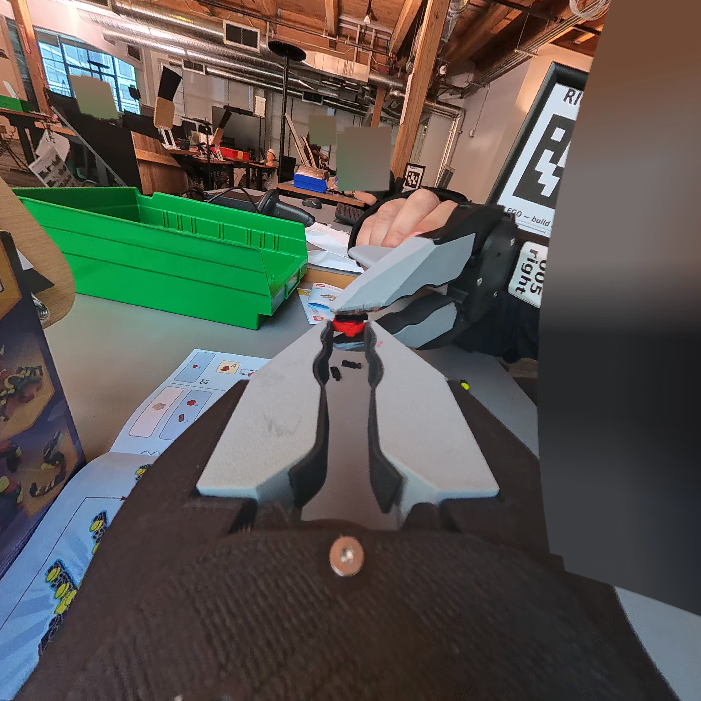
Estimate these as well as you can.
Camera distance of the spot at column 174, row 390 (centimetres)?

24.4 cm.

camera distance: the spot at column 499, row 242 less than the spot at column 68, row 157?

Yes.

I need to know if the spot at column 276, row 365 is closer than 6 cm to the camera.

No.

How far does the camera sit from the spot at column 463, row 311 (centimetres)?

21.1 cm.

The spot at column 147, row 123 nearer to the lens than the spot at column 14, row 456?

No.

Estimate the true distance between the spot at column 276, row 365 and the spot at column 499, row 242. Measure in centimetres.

17.0 cm.

